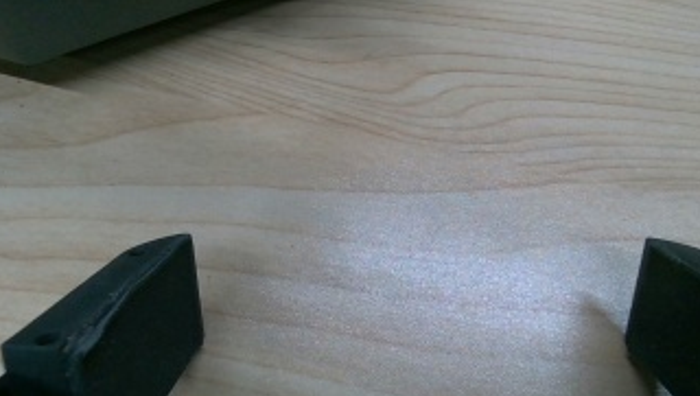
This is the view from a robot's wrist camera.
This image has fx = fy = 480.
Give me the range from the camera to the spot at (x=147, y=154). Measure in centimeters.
7.3 centimeters
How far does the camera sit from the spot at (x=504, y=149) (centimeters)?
7.2 centimeters
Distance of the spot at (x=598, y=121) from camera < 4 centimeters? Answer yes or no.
No
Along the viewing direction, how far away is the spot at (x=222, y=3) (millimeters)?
91 millimeters
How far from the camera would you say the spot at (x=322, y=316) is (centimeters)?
5.9 centimeters
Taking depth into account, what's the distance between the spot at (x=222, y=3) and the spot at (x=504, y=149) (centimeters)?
5.8 centimeters
